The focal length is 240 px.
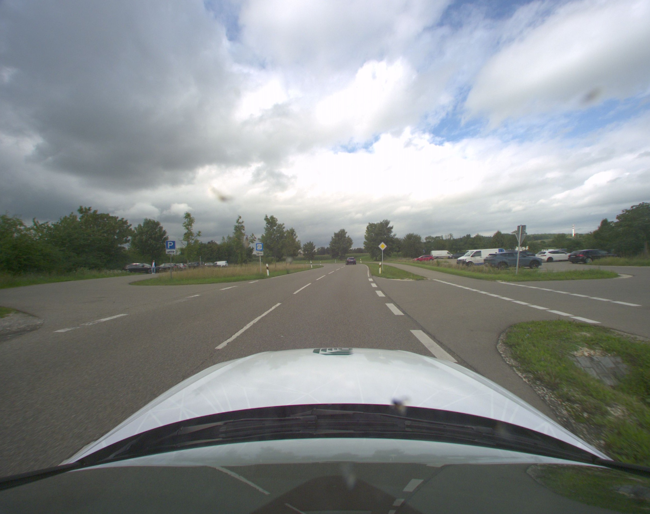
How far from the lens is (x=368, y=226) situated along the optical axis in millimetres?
69519

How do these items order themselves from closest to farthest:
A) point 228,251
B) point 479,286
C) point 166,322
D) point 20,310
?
point 166,322, point 20,310, point 479,286, point 228,251

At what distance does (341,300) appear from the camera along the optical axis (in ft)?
27.3

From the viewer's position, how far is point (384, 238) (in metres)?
64.5

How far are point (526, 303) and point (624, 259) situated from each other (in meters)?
24.2

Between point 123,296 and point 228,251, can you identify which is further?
point 228,251

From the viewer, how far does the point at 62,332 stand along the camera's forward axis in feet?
15.9

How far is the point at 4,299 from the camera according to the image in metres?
10.5

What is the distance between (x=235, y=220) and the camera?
27.1 metres

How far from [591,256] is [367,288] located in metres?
28.5

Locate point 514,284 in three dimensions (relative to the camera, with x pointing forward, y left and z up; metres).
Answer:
(11.75, -8.96, -1.38)

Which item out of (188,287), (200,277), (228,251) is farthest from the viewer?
(228,251)

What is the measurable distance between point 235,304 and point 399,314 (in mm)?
4982

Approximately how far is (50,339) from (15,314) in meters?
4.65

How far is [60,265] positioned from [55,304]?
1087 inches

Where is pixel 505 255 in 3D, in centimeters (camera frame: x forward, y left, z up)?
(2141, -1551, -3)

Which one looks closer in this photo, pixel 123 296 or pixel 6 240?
pixel 123 296

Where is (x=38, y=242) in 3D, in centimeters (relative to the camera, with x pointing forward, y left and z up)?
(2476, 2962, 129)

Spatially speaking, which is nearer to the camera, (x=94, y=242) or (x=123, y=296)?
(x=123, y=296)

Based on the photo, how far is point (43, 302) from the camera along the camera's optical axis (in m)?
9.00

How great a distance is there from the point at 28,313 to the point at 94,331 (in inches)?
180

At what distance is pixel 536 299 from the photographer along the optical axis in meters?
8.04

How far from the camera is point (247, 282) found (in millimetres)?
14866
